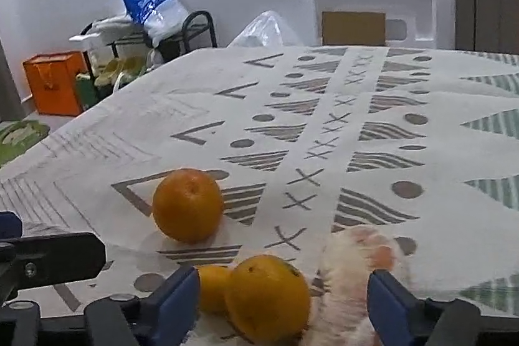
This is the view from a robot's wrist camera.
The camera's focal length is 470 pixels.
- breadth of the small orange at pixel (268, 298): 3.7 centimeters
- range to the small orange at pixel (268, 298): 18.4 centimeters
- distance camera to the peeled citrus at pixel (341, 315): 19.0 centimeters
